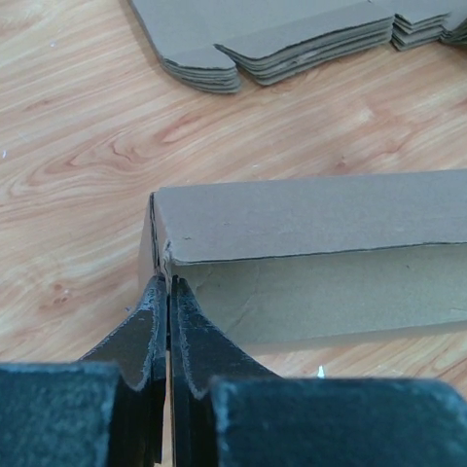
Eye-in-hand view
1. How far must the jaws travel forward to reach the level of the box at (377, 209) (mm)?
28 millimetres
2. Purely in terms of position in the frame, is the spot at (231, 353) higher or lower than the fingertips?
Lower
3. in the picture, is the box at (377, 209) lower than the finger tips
No
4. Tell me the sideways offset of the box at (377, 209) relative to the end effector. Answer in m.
Right: 0.078 metres
